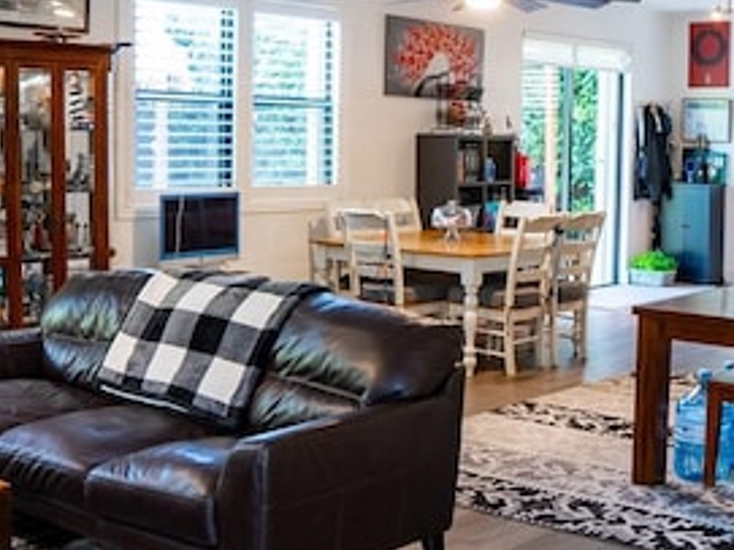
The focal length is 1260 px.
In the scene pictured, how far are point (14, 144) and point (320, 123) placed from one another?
2.36 m

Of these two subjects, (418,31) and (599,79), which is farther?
(599,79)

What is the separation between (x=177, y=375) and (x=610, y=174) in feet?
24.8

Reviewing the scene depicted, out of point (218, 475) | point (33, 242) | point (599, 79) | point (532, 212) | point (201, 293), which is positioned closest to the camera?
point (218, 475)

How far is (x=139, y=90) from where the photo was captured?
7.36 meters

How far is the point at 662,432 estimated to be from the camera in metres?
4.80

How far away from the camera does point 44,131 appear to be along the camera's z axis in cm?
658

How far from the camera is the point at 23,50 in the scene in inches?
252

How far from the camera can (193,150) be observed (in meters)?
7.66

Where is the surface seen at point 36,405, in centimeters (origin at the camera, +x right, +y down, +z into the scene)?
(-106, 42, 427)

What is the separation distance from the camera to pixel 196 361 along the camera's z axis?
4168 millimetres

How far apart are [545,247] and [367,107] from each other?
80.4 inches

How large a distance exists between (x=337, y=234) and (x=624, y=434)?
299 cm

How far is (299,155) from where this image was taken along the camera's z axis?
8.21 meters

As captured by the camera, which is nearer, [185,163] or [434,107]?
[185,163]

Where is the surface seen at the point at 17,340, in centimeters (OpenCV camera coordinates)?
(-126, 23, 481)

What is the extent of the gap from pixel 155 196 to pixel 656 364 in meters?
3.68

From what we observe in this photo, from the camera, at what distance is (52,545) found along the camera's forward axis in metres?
4.16

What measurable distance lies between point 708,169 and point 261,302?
7.93 metres

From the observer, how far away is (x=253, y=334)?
4085 millimetres

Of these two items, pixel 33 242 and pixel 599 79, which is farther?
pixel 599 79

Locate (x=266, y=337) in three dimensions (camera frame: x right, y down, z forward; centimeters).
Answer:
(-31, 20, 407)

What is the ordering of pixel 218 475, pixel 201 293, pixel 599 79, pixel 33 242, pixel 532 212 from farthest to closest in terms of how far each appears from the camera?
pixel 599 79
pixel 532 212
pixel 33 242
pixel 201 293
pixel 218 475
